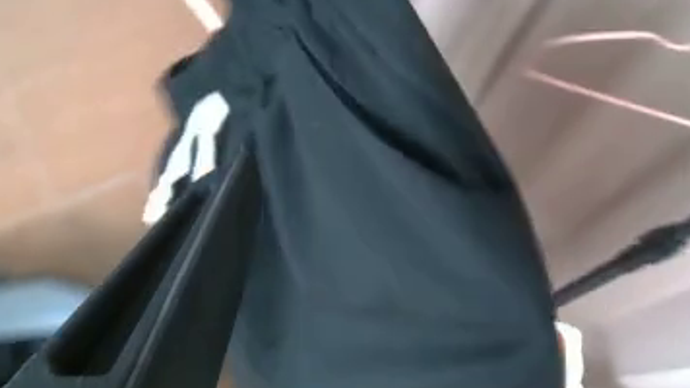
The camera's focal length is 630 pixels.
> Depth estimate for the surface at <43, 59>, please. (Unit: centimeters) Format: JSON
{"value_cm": 144.1}
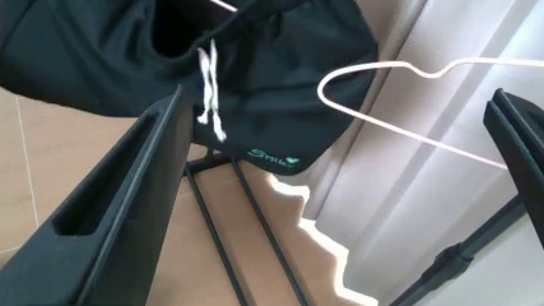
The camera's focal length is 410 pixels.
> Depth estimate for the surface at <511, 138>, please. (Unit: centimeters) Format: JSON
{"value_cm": 14.7}
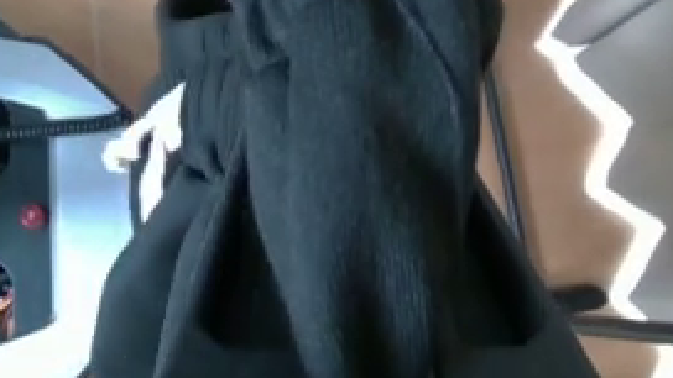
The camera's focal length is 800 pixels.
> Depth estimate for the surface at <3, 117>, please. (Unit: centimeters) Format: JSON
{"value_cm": 97.4}
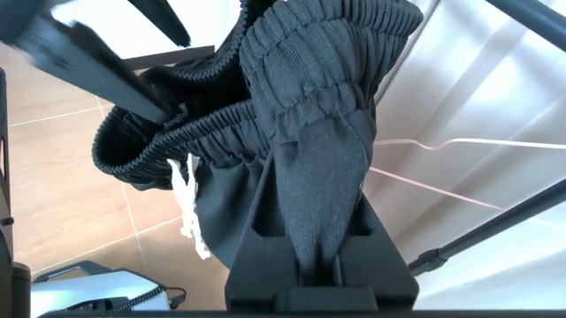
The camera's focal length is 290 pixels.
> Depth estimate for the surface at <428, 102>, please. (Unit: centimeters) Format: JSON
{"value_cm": 74.4}
